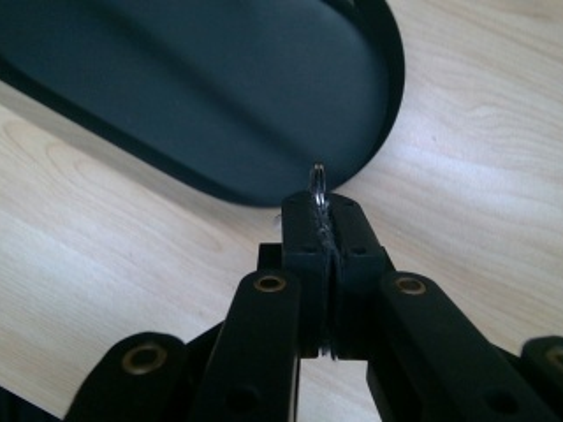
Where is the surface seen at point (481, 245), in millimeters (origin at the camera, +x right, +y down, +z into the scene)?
(124, 21, 234)

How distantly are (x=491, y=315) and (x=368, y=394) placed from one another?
9.0 centimetres

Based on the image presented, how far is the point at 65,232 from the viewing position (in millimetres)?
234

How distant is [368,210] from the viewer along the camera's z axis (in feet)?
0.77

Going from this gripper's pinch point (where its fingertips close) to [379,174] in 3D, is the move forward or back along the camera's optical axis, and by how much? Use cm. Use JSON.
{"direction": "forward", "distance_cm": 12.3}

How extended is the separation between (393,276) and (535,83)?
233mm

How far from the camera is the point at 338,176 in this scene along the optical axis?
0.768 ft

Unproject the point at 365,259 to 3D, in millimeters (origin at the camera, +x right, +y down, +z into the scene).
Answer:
(17, 10, 80)

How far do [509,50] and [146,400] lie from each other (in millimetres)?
281

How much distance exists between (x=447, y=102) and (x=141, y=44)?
0.20m

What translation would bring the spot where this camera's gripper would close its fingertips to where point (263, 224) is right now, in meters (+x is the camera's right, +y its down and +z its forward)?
(-0.021, 0.000, 0.122)

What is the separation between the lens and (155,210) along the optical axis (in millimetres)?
235

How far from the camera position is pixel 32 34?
0.24m

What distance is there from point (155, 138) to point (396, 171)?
0.15 meters

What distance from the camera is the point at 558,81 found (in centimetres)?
23.9

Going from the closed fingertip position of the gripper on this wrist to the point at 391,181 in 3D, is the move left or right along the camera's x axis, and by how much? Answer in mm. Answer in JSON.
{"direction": "right", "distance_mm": 58}

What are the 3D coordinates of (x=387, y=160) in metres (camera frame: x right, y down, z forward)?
(0.066, -0.031, 0.236)

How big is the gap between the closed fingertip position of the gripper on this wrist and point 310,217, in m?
0.02

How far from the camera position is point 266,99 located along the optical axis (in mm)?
236

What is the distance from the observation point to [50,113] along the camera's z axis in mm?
237

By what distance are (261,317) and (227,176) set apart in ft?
0.57

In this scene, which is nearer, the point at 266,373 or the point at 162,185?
the point at 266,373

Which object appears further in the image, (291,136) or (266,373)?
(291,136)

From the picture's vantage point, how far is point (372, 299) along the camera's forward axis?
0.266 feet
